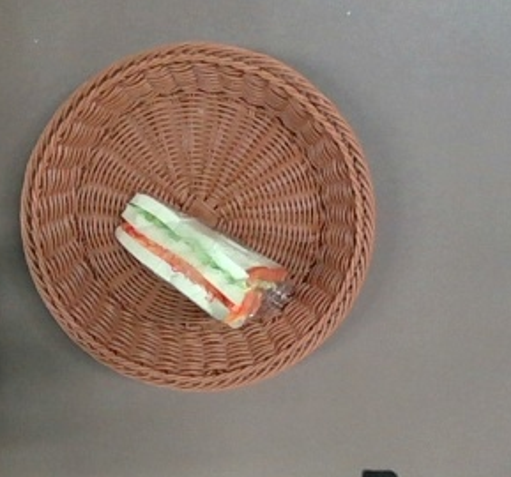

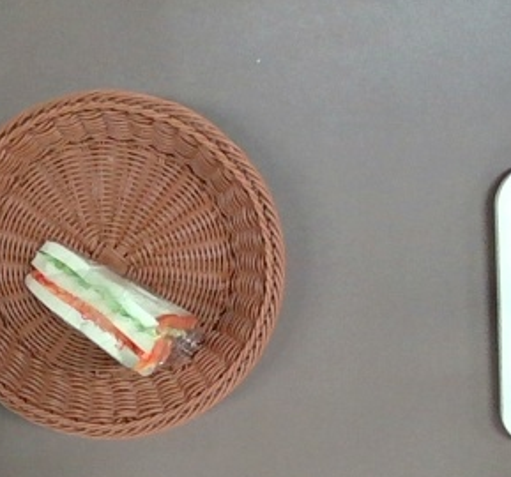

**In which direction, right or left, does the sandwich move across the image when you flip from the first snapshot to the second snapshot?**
Left.

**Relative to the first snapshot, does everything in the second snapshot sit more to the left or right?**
Left.

